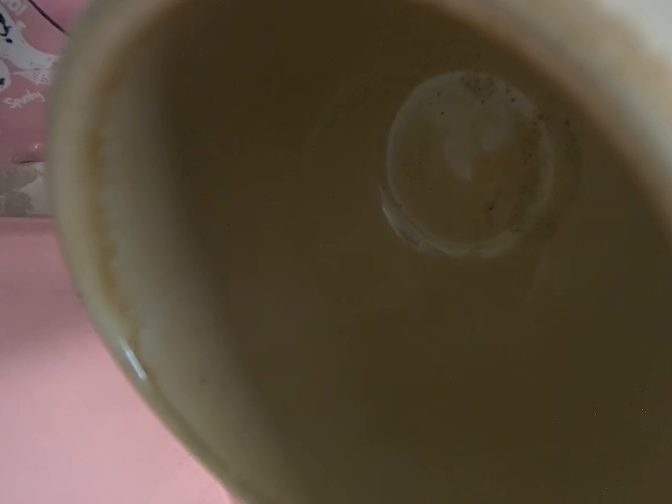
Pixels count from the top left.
(1) Which border of the frame, right or left, lies nearest the pink plastic tray at pixel (33,480)?
A) right B) left
Solution: B
(2) Suppose a robot drags the pink plastic tray at pixel (33,480) a little to the right. Relative to the image, is that toward the centre or away from the centre?
A) away from the centre B) toward the centre
Solution: B
